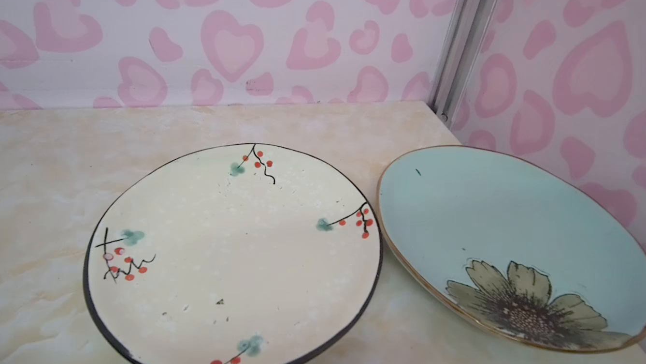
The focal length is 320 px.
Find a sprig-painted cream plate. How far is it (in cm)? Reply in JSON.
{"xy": [235, 256], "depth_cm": 23.5}
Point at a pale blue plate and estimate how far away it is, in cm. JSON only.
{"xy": [511, 246], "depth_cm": 26.8}
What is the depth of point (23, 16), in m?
0.342
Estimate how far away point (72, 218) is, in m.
0.254
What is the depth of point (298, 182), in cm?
29.1
